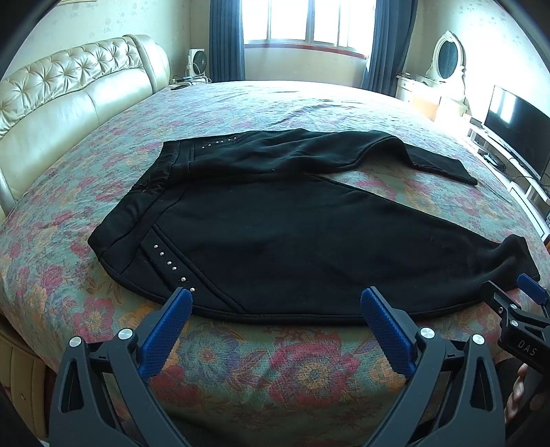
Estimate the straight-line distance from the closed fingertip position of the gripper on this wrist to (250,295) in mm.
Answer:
60

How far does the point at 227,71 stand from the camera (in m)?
2.32

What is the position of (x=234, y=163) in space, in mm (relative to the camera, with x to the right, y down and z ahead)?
(-62, -99, 298)

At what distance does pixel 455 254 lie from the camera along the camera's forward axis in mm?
223

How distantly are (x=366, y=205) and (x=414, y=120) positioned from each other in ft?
2.91

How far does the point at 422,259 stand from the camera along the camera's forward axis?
0.22 meters

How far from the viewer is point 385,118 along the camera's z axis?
0.67 metres

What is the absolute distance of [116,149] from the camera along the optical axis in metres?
0.45

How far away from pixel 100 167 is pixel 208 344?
0.53m

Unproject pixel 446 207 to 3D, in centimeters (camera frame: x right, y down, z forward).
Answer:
(31.4, -4.1, 29.3)

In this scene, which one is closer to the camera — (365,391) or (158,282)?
(365,391)

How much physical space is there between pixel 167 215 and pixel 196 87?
1.43 m

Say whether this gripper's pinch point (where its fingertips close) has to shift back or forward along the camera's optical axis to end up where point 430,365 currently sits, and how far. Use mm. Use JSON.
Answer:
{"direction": "back", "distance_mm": 87}

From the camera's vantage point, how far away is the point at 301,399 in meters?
0.12

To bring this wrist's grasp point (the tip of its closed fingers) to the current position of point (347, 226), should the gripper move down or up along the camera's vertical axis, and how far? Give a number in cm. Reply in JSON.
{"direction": "up", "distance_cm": 4.0}

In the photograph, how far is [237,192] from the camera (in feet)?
0.90

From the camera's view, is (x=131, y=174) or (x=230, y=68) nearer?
(x=131, y=174)

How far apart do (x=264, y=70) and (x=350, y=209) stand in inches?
127.75

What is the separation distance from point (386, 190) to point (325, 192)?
12.1 centimetres

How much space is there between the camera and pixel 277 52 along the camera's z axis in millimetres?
2283

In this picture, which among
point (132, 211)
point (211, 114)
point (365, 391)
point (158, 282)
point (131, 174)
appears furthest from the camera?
point (211, 114)

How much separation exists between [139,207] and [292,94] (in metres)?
0.90

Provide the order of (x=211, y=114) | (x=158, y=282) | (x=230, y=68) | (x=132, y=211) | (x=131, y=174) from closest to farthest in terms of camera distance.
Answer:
(x=158, y=282) < (x=132, y=211) < (x=131, y=174) < (x=211, y=114) < (x=230, y=68)

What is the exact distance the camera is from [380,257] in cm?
22.1

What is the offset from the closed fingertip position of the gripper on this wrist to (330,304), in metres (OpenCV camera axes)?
(0.049, 0.032, 0.048)

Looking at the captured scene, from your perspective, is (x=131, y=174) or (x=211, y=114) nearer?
(x=131, y=174)

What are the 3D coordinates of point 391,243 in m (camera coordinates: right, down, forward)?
(0.142, 0.017, 0.234)
